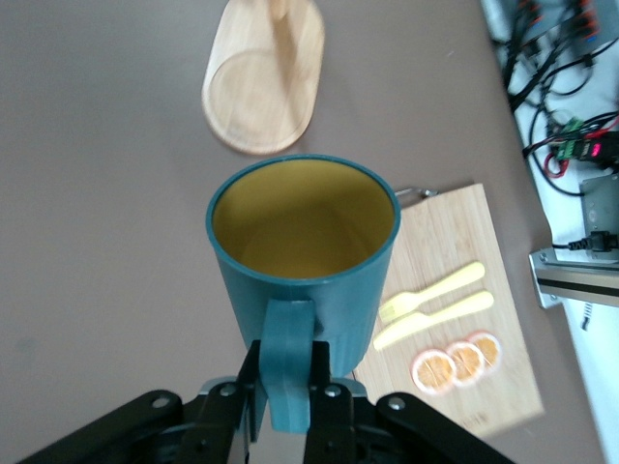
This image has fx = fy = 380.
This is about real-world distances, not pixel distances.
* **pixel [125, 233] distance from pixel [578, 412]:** 0.669 meters
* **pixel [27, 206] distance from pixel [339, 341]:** 0.438 meters
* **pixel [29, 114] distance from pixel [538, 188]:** 0.671 meters
